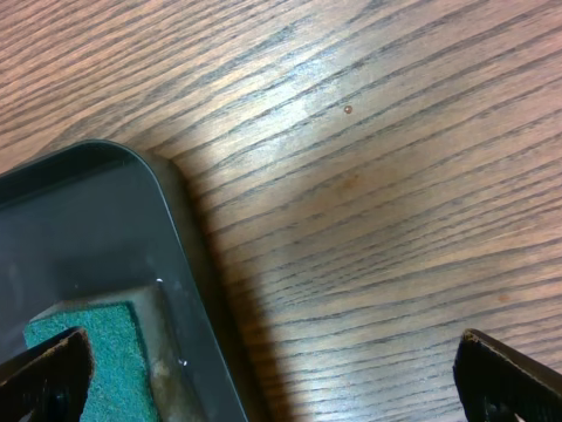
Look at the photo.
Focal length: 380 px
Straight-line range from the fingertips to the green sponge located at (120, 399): twelve centimetres.
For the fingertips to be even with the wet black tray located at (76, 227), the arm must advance ten centimetres.
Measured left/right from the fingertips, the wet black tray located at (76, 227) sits ten centimetres left.
